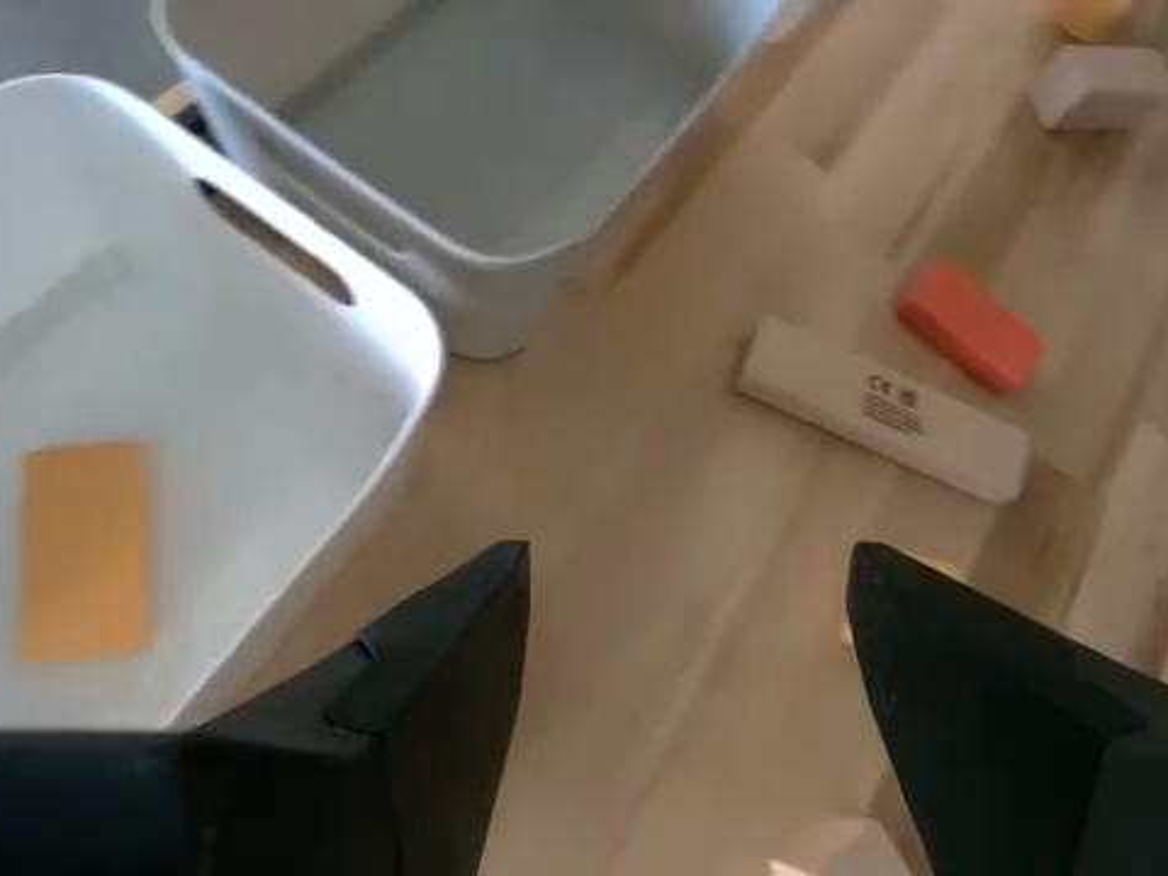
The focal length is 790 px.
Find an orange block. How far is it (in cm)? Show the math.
Position in the image: (86, 553)
Endpoints: (87, 444), (87, 660)
Size in the image = 660 - 444 = 216 px
Physical size ≈ 6.3 cm
Distance from the camera = focal length * physical size / size in the image = 790 * 6.3 / 216 = 23.0 cm
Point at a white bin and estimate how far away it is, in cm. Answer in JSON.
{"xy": [322, 344], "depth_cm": 26.4}
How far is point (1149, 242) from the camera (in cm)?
39.1
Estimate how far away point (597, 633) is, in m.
0.261
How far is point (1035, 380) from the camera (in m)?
0.344
